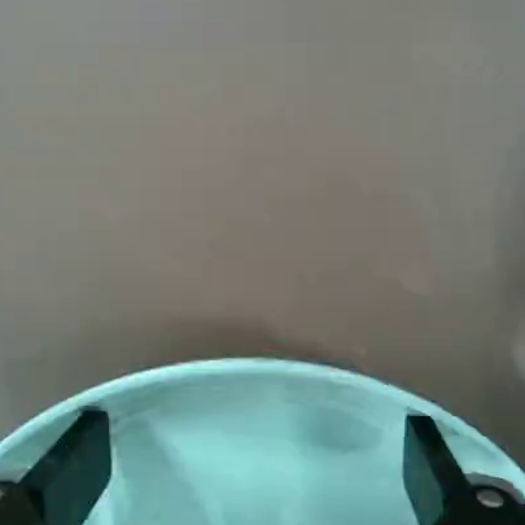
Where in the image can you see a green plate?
(259,471)

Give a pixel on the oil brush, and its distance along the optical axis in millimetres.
I can't see the oil brush here.

